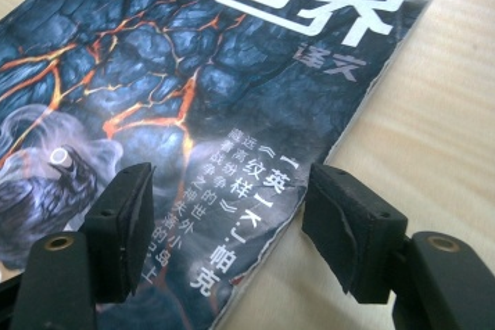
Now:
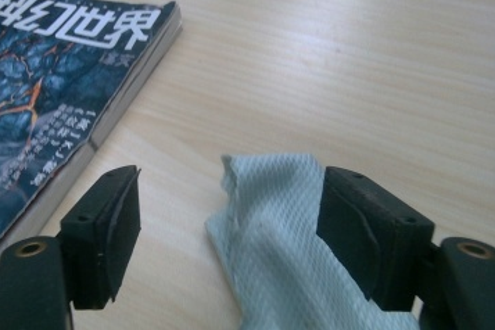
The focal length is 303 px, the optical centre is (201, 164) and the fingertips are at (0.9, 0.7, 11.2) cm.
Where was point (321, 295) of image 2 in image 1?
out of view
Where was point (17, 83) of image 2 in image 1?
[158, 73]
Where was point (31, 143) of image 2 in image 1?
[185, 196]
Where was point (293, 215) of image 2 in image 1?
out of view
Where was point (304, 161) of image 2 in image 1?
out of view
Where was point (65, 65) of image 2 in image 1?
[235, 54]
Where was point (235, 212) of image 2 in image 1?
out of view
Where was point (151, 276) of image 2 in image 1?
out of view
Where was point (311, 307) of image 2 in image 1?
out of view
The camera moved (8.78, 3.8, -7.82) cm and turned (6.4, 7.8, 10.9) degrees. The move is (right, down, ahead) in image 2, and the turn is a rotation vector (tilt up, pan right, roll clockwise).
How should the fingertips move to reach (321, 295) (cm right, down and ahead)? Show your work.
Same point in image 1: out of view, so can't triangulate
Depth by eye: about 13.2 cm
Right of the camera = (x - centre x) * depth / focal length = (321 - 201) * 13.2 / 303 = 5.2 cm
Down from the camera = (y - centre y) * depth / focal length = (295 - 164) * 13.2 / 303 = 5.7 cm
From the fingertips = (right, down, depth) - fingertips = (5.2, 5.7, 13.2) - (0.9, 0.7, 11.2) = (4.3, 5.0, 2.0) cm
Between the fingers? no
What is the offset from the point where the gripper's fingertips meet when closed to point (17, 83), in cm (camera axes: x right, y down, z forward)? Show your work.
Same point in image 1: (158, 73)
Lens distortion: small
Without the rotation = (158, 73) rotated by (-6.4, -7.8, -10.9) degrees = (103, 120)
Parallax in x = 103 - 17 = 86 px
Pixels from centre = 103 - 201 = -98 px
Depth = (focal length * move right - pixels from centre * move ahead) / parallax = (303 * 8.78 - (-98) * (-7.82)) / 86 = (2660.34 - 766.36) / 86 = 1893.98 / 86 = 22.0 cm
Right of the camera: about -13.6 cm
Down from the camera: about -6.0 cm
From the fingertips = (right, down, depth) - fingertips = (-13.6, -6.0, 22.0) - (0.9, 0.7, 11.2) = (-14.5, -6.7, 10.8) cm
Between the fingers? no
